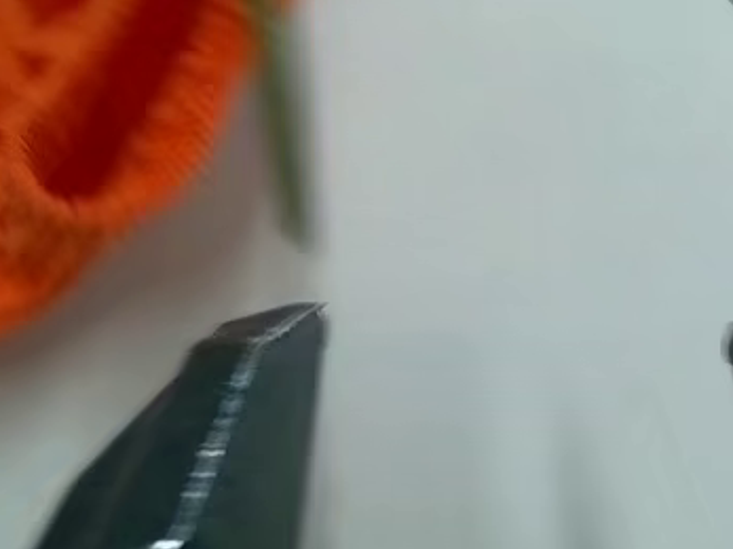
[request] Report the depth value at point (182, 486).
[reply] 6.3 cm
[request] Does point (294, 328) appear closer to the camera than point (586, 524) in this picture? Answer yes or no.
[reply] yes
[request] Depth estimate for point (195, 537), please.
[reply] 6.0 cm
